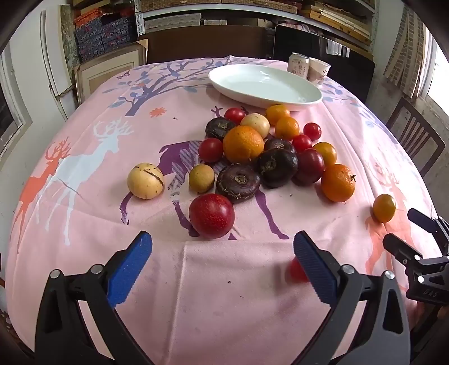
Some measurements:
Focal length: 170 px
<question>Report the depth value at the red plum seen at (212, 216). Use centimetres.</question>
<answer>13.1 centimetres.</answer>
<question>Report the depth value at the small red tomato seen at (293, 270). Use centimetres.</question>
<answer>12.9 centimetres.</answer>
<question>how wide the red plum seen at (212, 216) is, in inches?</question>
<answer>I'd say 1.5 inches.</answer>
